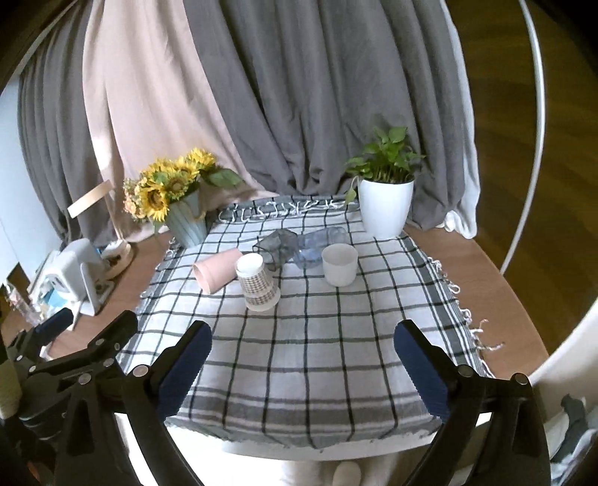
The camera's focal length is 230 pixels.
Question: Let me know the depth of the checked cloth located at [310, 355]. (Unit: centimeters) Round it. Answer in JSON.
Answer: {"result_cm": 33}

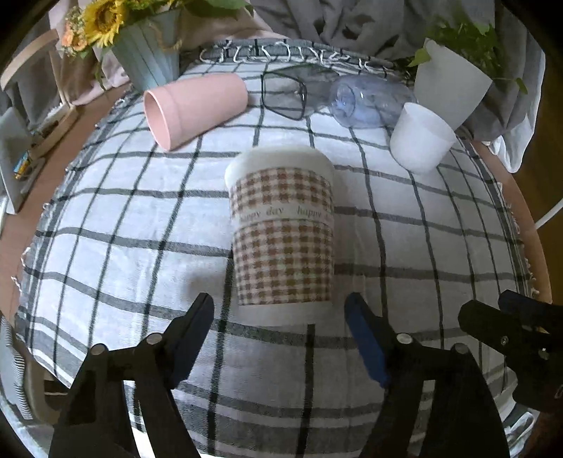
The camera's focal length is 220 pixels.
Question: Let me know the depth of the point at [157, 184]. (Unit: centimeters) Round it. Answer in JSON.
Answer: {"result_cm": 18}

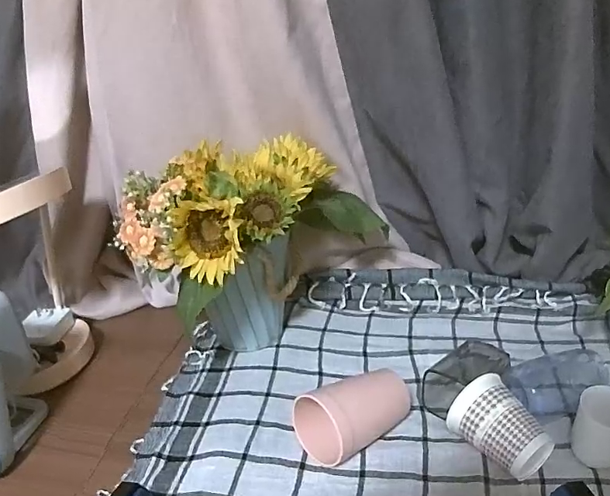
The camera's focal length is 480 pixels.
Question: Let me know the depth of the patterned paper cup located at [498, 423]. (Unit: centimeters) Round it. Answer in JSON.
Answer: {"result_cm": 38}

